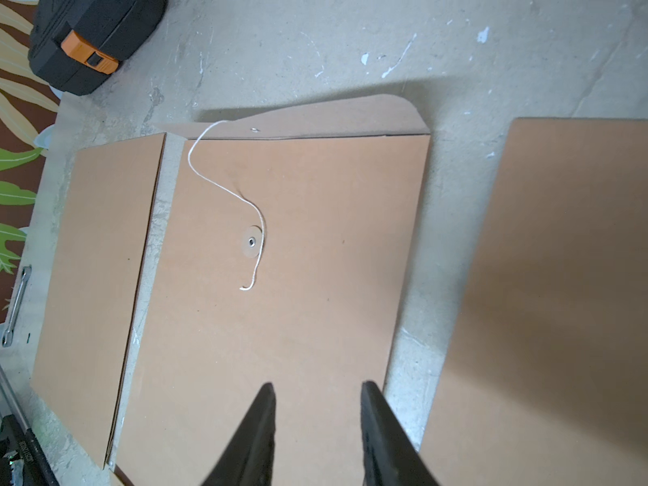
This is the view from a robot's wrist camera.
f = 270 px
Query: Depth estimate for pixel 502,144, please. Report lengths in inches.
Result: 5.8 inches
Query: what's the real distance pixel 300,467 to the round fastener disc @ 250,243
Report lengths in inches.
Result: 5.9 inches
Query: Distance from camera: which is greater, the round fastener disc @ 250,243 or pixel 111,459?
Result: pixel 111,459
Query: Which is closer: pixel 62,86, pixel 300,467?
Result: pixel 300,467
Query: Which is farther from the spot the photo was taken from, pixel 345,38 or pixel 244,137?
Result: pixel 244,137
Query: What is the distance between pixel 62,86 and pixel 244,137, measured point to point, in inches?
Result: 15.4 inches
Query: What is the distance between the camera and pixel 107,360, in inches?
Result: 11.9 inches
